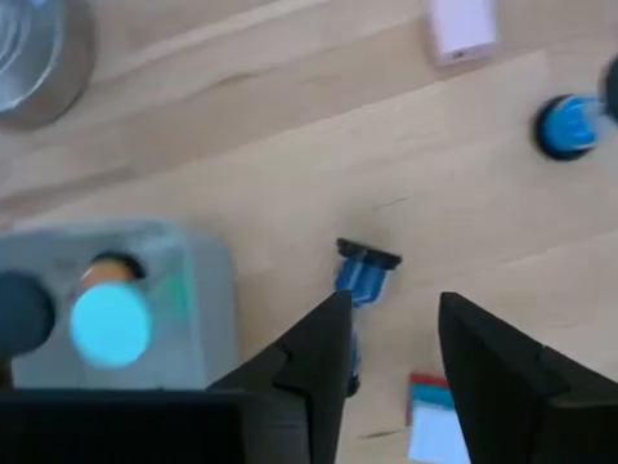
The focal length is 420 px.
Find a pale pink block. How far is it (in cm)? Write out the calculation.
Pixel: (461, 18)
Edge pixels: (433, 33), (495, 25)
Apparent span = √((495 − 433)² + (33 − 25)²) = 63 px
Physical span ≈ 4.1 cm
Depth = focal length × physical span ÷ apparent span = 420 × 4.1 ÷ 63 = 27.3 cm
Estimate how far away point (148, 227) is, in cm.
32.0
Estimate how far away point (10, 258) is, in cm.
25.5
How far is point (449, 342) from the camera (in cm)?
9.4
